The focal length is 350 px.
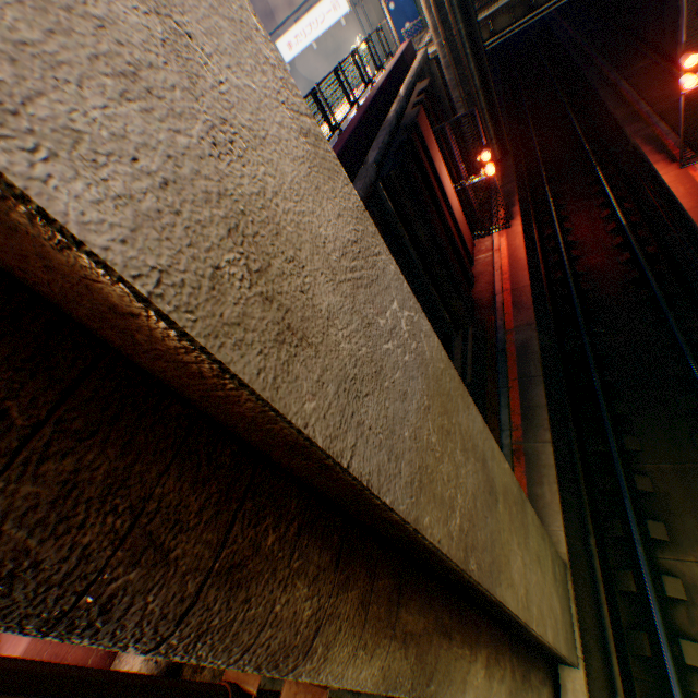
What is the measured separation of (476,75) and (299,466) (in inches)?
847

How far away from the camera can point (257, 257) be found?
52.4 inches

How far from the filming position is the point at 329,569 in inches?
74.5

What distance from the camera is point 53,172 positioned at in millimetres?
819

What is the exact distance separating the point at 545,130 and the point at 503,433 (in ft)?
71.0

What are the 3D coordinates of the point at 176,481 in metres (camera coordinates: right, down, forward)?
(-0.64, 0.49, 1.30)

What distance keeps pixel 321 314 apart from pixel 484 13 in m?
22.9

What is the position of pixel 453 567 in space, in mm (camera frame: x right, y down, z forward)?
(748, 1571, 2508)

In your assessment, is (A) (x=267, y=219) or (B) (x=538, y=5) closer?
(A) (x=267, y=219)

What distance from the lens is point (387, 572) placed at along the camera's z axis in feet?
7.70

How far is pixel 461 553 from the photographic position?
249 cm

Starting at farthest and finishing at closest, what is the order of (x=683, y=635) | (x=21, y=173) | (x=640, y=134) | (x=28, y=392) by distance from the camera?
(x=640, y=134) > (x=683, y=635) > (x=28, y=392) > (x=21, y=173)

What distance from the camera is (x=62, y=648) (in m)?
2.79

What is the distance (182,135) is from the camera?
3.76 feet

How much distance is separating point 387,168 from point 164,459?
9805 millimetres

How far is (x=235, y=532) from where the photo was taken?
146 centimetres

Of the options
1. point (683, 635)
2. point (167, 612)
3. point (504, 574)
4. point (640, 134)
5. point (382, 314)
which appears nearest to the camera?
point (167, 612)

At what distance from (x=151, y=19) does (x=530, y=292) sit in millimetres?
13038

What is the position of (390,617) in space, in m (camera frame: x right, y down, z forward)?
(0.28, 1.76, 2.29)

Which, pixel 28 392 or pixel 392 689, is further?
pixel 392 689

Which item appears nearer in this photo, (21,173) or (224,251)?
(21,173)

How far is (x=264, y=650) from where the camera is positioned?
5.13 feet

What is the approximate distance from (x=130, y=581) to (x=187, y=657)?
0.50 m
